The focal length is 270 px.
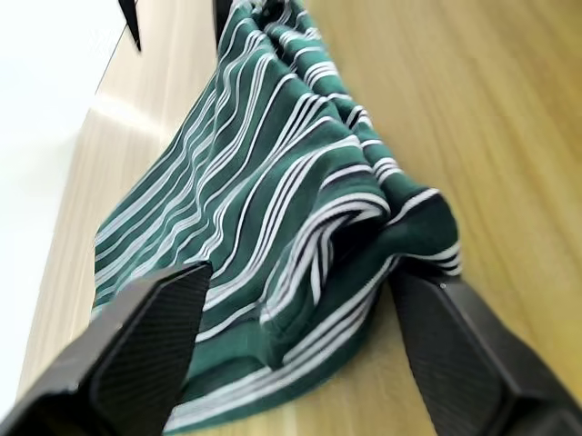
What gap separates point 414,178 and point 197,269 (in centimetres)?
8.8

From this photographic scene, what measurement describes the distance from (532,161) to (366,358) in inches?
3.45

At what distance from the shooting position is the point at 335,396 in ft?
0.365

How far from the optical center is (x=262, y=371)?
118 millimetres

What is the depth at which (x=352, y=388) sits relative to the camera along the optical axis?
109 mm

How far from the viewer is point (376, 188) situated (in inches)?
3.07

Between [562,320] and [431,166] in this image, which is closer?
[562,320]

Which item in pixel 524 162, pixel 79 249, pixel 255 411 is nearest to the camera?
pixel 524 162

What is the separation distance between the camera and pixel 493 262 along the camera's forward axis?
90 millimetres

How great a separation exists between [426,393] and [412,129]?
0.322ft

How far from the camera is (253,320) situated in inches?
4.63

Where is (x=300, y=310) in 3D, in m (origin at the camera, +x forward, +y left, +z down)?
(0.088, -0.002, 0.025)

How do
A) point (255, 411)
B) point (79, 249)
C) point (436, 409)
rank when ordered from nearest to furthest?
point (436, 409)
point (255, 411)
point (79, 249)

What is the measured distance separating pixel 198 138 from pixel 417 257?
0.206 metres

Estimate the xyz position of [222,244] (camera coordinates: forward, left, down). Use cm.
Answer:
(14.2, 3.8, 0.6)

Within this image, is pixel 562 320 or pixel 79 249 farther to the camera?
pixel 79 249

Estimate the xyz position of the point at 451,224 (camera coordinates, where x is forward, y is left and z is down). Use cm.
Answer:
(7.2, -4.1, -0.2)

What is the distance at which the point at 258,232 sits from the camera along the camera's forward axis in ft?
0.388

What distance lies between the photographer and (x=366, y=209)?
0.076 metres

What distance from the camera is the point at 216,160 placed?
182 mm

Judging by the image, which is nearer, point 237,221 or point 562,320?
point 562,320

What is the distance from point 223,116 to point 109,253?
0.205 metres

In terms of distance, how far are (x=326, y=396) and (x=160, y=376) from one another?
0.071 m
